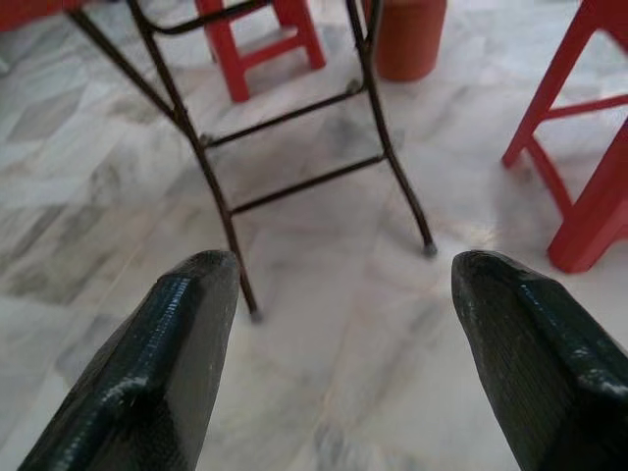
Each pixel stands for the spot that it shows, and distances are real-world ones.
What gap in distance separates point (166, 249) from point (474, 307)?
1033mm

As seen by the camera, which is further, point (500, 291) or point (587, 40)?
point (587, 40)

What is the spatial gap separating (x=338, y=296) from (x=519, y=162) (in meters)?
0.544

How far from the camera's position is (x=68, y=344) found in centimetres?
94.4

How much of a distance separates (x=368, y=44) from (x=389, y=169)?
1.132ft

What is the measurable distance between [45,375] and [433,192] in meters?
0.997

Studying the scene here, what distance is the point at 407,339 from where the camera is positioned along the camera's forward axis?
0.804 m

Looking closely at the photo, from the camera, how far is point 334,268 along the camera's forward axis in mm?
911

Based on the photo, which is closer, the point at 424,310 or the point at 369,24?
the point at 369,24

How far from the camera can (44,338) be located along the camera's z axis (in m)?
0.968

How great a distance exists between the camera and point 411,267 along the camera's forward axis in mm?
879

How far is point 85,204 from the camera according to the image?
3.915 ft

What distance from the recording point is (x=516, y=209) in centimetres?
90.1

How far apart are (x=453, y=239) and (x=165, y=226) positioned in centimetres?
73.6

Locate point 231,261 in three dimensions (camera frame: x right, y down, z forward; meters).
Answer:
(-0.021, 0.006, 0.097)

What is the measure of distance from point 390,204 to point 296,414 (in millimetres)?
511

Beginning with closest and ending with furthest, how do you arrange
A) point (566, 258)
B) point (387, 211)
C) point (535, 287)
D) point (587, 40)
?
point (535, 287) < point (587, 40) < point (566, 258) < point (387, 211)

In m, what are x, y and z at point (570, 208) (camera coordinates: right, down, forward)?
(0.496, -0.052, 0.784)

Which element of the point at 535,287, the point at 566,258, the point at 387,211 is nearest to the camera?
the point at 535,287

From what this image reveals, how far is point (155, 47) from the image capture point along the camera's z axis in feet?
2.027

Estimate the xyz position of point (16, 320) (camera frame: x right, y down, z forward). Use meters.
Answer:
(-0.768, 0.217, 1.013)

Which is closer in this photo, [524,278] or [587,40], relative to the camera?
[524,278]

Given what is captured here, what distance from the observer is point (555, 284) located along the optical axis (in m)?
0.074
